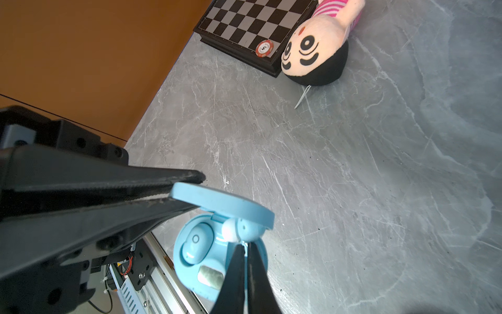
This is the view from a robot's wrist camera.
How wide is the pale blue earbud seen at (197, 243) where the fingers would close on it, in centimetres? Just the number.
1.5
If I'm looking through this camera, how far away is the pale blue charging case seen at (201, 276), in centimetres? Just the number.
10.1
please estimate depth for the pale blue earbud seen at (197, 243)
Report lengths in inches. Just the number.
4.0
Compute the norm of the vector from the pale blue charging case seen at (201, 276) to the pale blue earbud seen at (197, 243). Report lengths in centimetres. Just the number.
1.7
